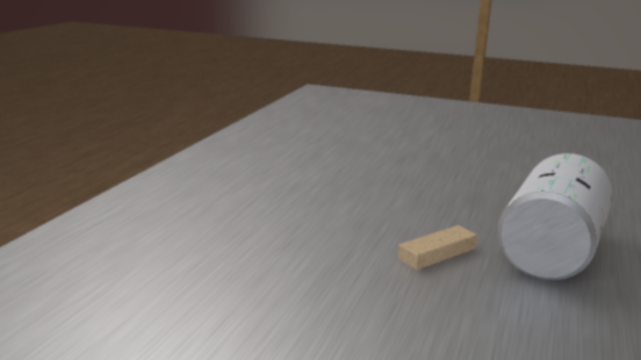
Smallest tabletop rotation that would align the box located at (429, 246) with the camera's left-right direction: 33 deg
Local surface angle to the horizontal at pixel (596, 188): 44 deg
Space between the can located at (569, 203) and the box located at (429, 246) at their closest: 2.6 cm
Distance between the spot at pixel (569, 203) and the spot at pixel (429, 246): 11.4 cm
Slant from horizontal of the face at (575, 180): 16 deg
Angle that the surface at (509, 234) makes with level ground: 90 deg
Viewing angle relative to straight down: 68 deg
